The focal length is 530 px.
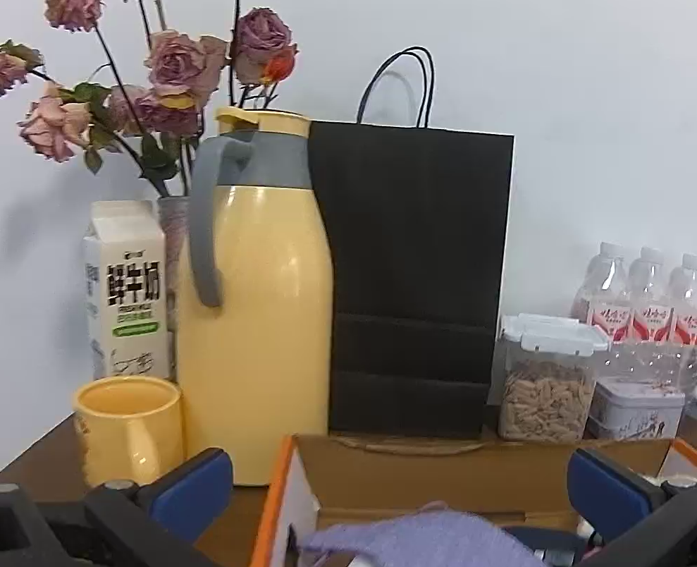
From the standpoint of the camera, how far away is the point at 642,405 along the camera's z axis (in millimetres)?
513

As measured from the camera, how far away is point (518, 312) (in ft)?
2.13

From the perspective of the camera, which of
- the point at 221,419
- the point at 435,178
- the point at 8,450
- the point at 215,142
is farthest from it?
the point at 8,450

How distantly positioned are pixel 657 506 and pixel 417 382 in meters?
0.47

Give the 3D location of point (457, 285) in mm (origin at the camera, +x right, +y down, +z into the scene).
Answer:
(111, 1, 532)

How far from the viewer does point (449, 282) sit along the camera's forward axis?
533 mm

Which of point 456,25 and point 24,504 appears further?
point 456,25

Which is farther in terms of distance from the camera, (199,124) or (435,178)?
(435,178)

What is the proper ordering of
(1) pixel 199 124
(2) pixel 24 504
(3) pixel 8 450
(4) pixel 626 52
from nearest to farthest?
(2) pixel 24 504 < (1) pixel 199 124 < (4) pixel 626 52 < (3) pixel 8 450

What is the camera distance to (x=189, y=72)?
42.8cm

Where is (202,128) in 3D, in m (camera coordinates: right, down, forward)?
(-0.144, -0.152, 0.488)

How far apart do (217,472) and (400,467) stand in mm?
278

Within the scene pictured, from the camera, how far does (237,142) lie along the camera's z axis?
0.38 metres

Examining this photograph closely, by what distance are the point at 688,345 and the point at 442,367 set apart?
1.125 feet

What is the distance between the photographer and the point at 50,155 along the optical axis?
42.7 centimetres

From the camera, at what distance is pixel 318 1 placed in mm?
610

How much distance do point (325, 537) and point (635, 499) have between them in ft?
0.74

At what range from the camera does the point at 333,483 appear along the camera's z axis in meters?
0.38

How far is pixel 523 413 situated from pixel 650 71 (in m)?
0.49

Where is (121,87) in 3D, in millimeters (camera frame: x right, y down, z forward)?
(-246, -212, 502)

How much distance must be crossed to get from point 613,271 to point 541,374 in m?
0.19

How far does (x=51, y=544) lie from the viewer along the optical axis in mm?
68

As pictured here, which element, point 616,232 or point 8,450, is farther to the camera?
point 8,450
